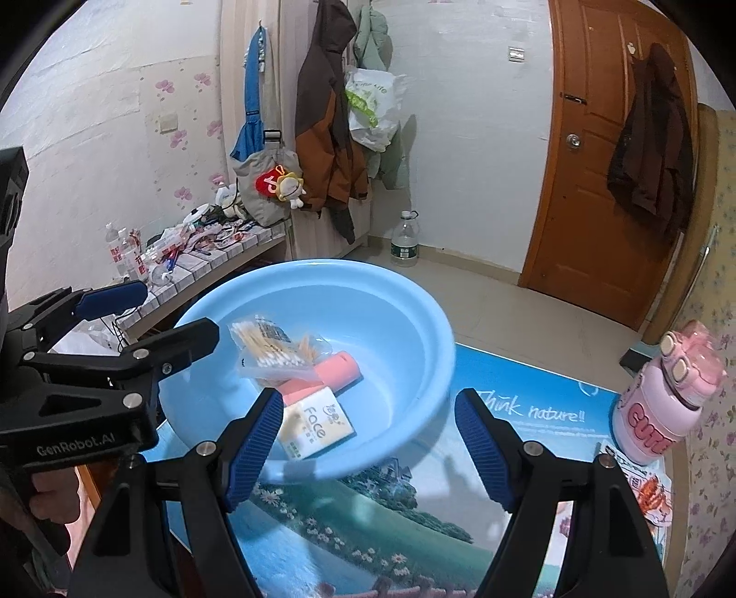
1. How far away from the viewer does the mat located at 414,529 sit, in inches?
6.8 in
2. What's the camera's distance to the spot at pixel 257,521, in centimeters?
17.1 cm
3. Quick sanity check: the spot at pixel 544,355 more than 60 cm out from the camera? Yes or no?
yes
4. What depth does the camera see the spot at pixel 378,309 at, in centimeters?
30.5 cm
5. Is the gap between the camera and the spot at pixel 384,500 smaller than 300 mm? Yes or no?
yes
